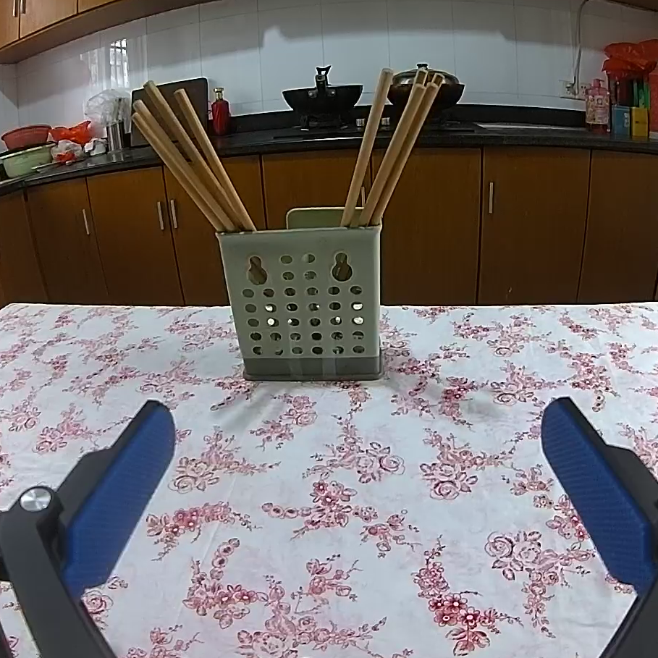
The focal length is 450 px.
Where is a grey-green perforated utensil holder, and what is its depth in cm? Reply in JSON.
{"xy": [307, 281], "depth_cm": 36.4}
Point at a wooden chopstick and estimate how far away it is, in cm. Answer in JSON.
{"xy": [142, 115], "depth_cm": 27.2}
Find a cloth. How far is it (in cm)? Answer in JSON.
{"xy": [359, 562], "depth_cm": 22.2}
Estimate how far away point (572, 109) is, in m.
1.873
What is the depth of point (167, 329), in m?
0.492
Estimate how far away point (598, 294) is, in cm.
161.7
